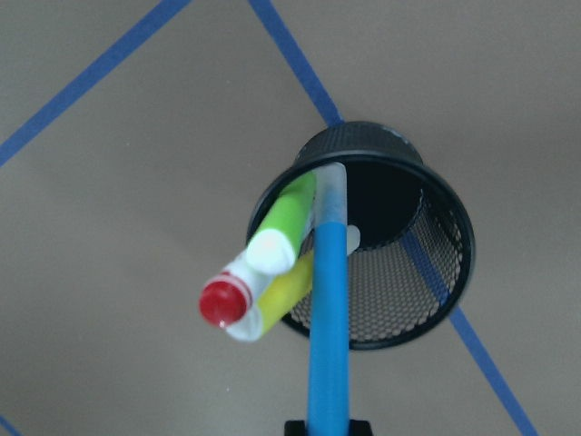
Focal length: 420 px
Please report the distance between the lens and the surface at (x=549, y=276). -> 0.257 m
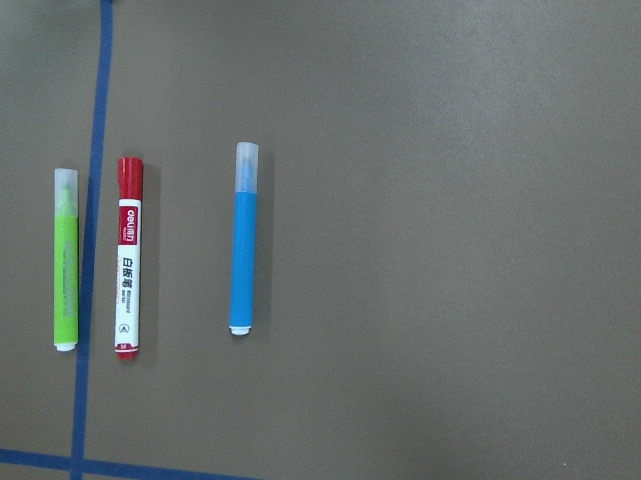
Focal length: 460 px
Please report the distance between the lens and the surface at (x=44, y=104). -> 0.360 m
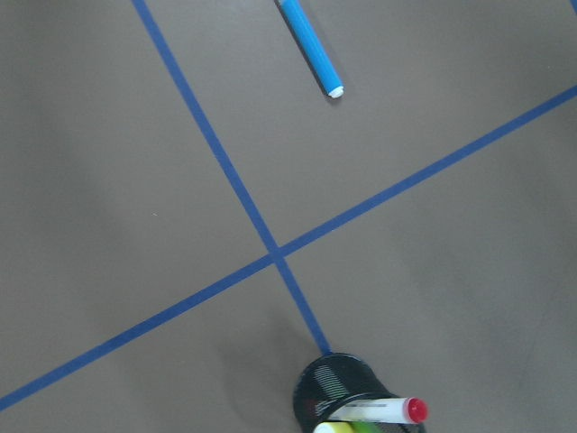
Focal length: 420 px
Please report the distance between the lens and the blue marker @ (x=310, y=50). -> 0.368 m
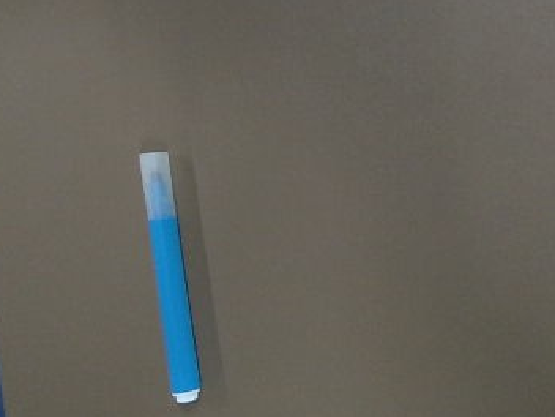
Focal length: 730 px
Please report the distance between the lens and the surface at (x=215, y=258). -> 0.391 m
